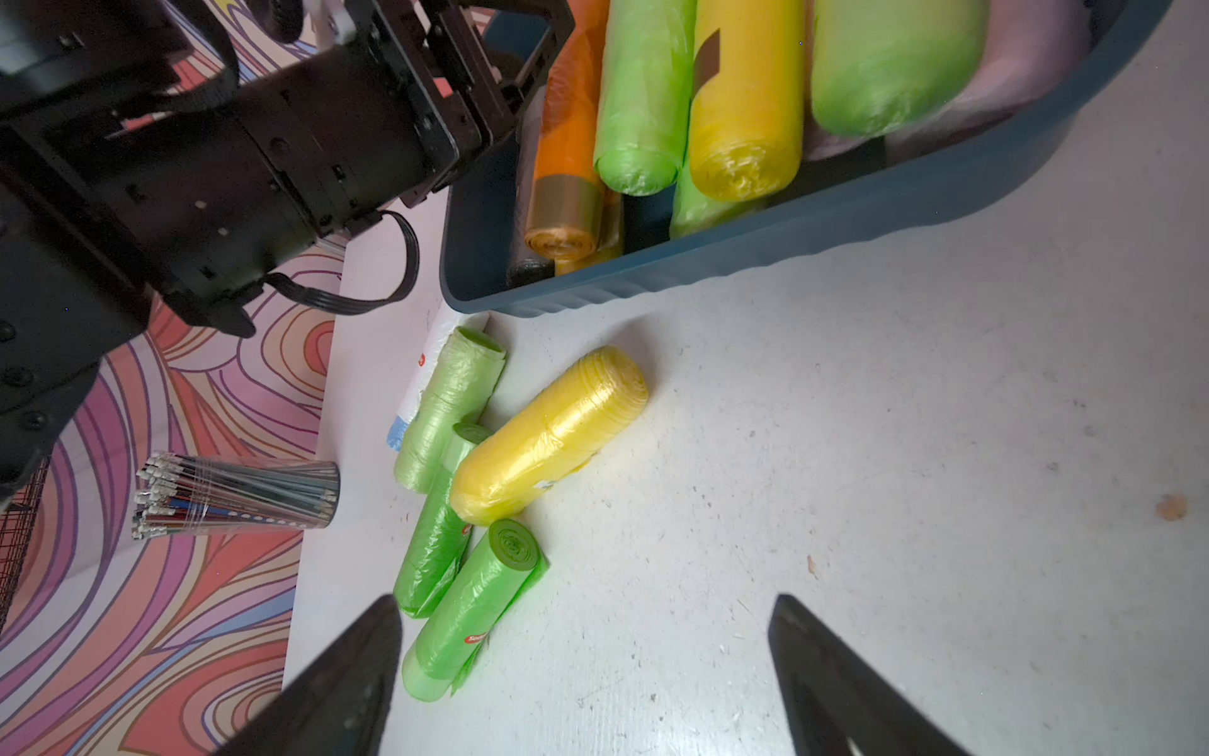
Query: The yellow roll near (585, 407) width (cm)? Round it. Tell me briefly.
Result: 5 cm
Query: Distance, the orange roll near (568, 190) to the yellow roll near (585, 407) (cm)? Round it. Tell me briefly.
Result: Best guess: 12 cm.
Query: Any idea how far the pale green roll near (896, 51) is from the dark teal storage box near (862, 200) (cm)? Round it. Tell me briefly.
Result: Roughly 4 cm in a straight line.
